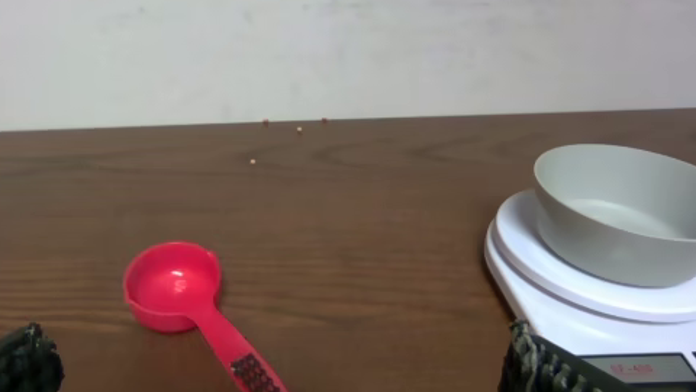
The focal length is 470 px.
Does the end effector have to travel left to line up with the scale at (659, 336)? Return a boolean.
False
How far must the arm move sideways so the gripper is aligned with the scoop at (171, 280)?
Left by 0.081m
Please report the distance between the lens and the scale at (659, 336).
0.273m
State whether the bowl at (638, 214) appears left or right of the gripper.
Right
Determine if the end effector, advanced 0.12m along its pointing direction, would still be short of the bowl at (638, 214). Return a boolean.
True
How far must I push the gripper forward so the fingertips line up with the scoop at (171, 280)?
0.209m
